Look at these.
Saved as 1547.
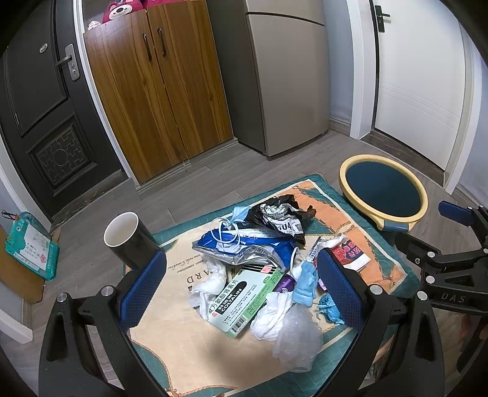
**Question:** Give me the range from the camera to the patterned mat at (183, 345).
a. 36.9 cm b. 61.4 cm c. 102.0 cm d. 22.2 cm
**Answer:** d

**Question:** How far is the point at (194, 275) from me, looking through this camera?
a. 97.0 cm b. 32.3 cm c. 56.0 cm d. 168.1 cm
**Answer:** b

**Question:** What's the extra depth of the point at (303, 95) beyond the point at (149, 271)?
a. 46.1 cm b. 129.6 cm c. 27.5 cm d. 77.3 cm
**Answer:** d

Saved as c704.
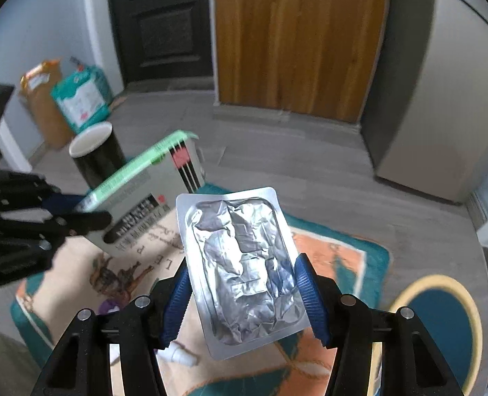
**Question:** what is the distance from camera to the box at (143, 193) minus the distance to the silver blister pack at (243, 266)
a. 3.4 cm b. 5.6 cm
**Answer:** b

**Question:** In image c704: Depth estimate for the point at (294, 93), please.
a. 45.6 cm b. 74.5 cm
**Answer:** b

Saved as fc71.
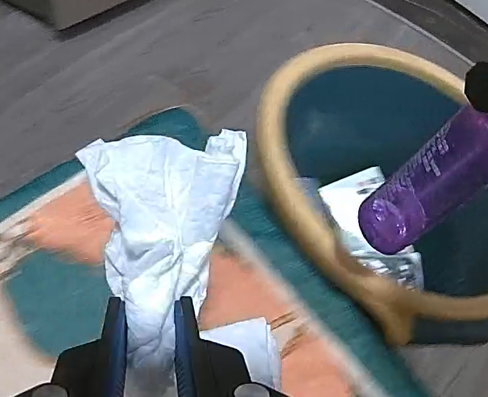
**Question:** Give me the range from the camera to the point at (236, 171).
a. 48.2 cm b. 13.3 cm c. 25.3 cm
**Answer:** b

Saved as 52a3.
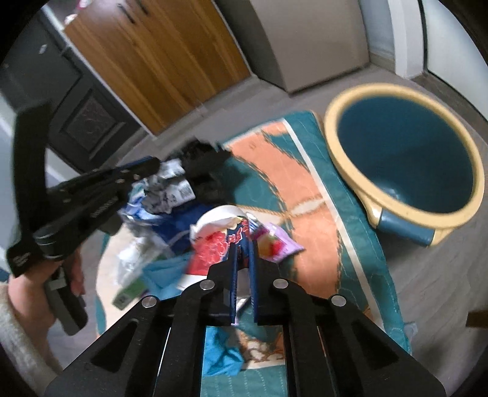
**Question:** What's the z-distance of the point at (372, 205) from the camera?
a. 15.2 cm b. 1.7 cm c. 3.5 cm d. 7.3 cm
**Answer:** a

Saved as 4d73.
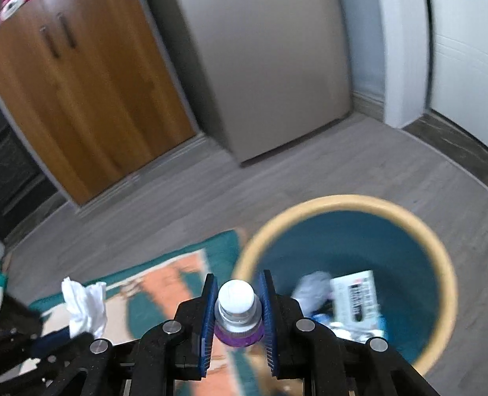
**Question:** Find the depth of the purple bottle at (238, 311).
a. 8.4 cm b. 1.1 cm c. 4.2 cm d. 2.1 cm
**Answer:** a

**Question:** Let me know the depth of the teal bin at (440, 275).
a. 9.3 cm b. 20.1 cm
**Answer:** b

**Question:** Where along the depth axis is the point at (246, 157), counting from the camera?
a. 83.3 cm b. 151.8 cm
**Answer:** a

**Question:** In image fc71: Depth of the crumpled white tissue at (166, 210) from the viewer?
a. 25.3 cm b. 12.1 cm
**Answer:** b

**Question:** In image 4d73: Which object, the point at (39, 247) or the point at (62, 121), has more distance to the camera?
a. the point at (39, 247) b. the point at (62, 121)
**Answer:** a

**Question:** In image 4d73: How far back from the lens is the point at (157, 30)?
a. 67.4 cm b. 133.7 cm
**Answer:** a

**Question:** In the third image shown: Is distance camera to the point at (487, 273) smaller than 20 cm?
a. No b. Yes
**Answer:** a

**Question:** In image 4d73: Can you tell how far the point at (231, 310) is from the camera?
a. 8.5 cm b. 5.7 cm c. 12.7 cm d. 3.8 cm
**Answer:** a

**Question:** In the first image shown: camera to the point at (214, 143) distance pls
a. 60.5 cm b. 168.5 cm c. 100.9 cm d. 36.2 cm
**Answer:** c

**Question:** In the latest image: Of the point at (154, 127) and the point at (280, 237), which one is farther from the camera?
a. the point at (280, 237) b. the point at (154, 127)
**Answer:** b

